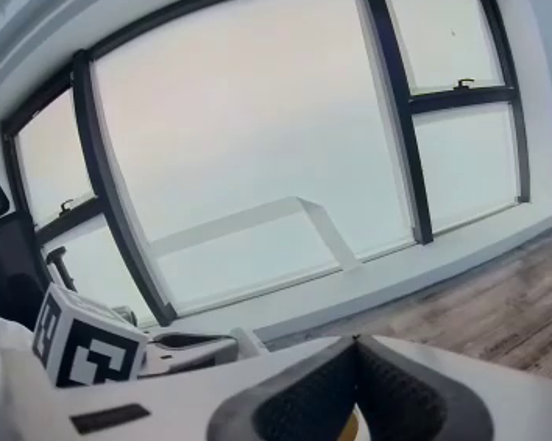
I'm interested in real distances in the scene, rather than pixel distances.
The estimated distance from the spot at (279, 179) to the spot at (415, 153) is 74.9 cm.
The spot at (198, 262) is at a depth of 142.4 cm.
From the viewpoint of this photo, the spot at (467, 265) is 90.9 cm away.
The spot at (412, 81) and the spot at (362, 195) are 72.4 cm apart.
